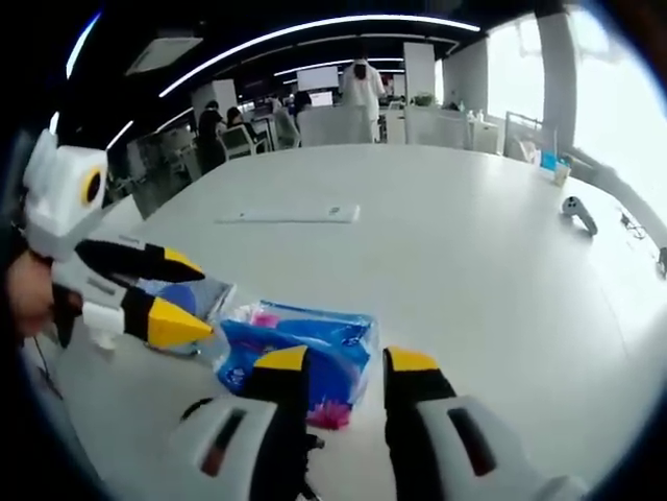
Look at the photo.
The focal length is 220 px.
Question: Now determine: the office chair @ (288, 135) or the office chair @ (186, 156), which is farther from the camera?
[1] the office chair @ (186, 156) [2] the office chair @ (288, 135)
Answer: [1] the office chair @ (186, 156)

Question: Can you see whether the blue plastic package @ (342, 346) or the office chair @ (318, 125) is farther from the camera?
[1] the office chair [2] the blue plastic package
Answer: [1] the office chair

